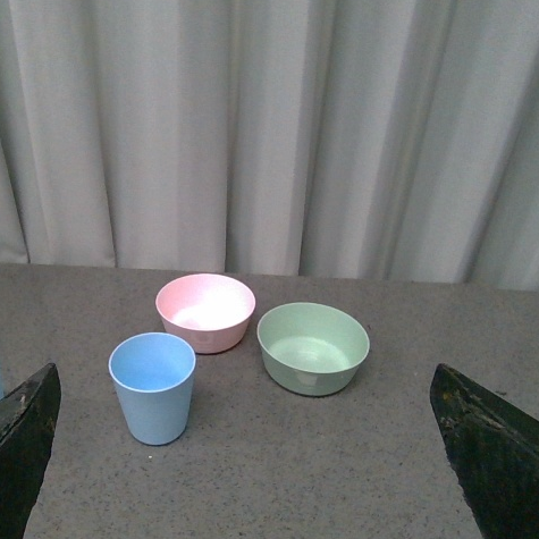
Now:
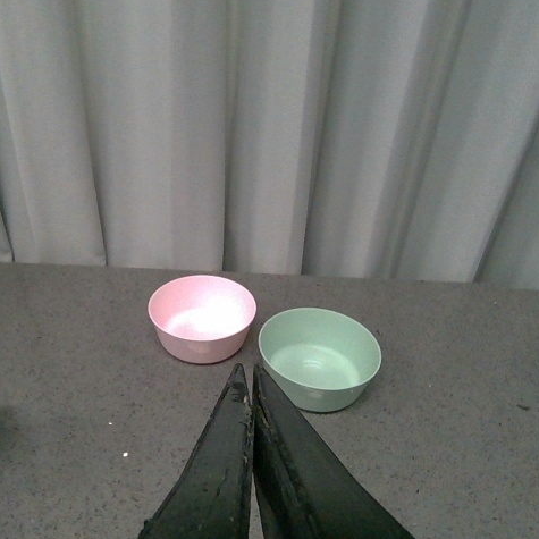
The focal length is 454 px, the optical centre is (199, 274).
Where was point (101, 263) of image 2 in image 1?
[111, 265]
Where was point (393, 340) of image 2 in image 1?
[383, 334]
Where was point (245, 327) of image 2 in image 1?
[245, 319]
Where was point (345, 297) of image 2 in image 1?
[339, 296]
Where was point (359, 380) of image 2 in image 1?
[348, 366]
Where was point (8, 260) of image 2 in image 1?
[24, 261]
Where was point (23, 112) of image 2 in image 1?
[42, 124]
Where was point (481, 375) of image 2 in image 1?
[464, 364]
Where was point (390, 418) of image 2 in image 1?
[378, 401]
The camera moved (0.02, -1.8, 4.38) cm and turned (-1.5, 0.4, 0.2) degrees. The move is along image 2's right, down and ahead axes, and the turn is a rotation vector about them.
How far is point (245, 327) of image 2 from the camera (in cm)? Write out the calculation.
Same point in image 1: (245, 319)
Lens distortion: small
With the camera's turn undone = (245, 319) rotated by (1.5, -0.4, -0.2) degrees = (242, 307)
Disparity in y = 307 - 327 = -20 px
Pixels from centre = 307 - 274 = 33 px
Depth = (focal length * move down - pixels from centre * move ahead) / disparity = (454 * (-1.8) - 33 * 4.38) / (-20) = (-817.2 - 144.54) / (-20) = -961.74 / (-20) = 48.1 cm
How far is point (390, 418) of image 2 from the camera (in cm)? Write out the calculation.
Same point in image 1: (378, 401)
Lens distortion: small
With the camera's turn undone = (378, 401) rotated by (1.5, -0.4, -0.2) degrees = (374, 387)
Disparity in y = 387 - 418 = -31 px
Pixels from centre = 387 - 274 = 113 px
Depth = (focal length * move down - pixels from centre * move ahead) / disparity = (454 * (-1.8) - 113 * 4.38) / (-31) = (-817.2 - 494.94) / (-31) = -1312.14 / (-31) = 42.3 cm
